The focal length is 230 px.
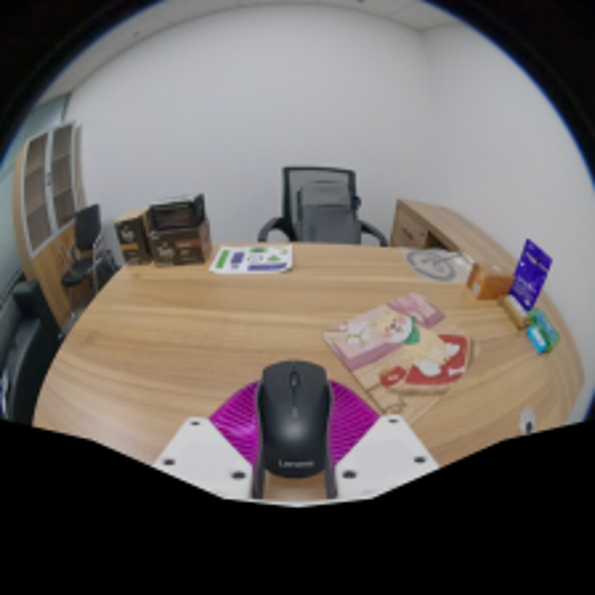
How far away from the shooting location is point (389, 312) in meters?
0.425

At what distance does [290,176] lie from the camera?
1183mm

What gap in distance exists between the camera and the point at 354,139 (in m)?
1.305

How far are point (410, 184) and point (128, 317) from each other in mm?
1842

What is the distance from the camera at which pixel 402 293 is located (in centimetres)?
48.0

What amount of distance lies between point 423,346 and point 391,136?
1589mm

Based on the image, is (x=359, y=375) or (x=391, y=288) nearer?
(x=359, y=375)

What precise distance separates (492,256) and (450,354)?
726 mm

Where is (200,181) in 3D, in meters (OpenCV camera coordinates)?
(-0.725, -0.854, 1.476)

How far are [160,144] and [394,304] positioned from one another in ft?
6.135

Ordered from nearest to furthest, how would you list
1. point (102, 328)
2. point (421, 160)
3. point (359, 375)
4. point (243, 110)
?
point (359, 375), point (102, 328), point (243, 110), point (421, 160)

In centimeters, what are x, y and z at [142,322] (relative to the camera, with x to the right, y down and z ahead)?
(-30.8, 5.2, 38.3)

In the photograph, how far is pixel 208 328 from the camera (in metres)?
0.385

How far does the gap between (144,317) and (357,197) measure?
1.128m

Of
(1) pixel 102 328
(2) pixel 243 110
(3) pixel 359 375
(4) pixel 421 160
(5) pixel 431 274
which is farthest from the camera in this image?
(4) pixel 421 160

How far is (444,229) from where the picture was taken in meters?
0.874

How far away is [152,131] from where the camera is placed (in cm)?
113.9

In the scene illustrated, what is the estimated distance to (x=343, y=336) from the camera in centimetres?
37.7

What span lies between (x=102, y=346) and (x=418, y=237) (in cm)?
132.5

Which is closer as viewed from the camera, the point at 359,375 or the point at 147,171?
the point at 359,375

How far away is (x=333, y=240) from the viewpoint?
1.132 metres

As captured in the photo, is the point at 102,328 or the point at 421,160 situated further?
the point at 421,160

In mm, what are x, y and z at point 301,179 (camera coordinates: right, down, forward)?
(21, -656, 1190)
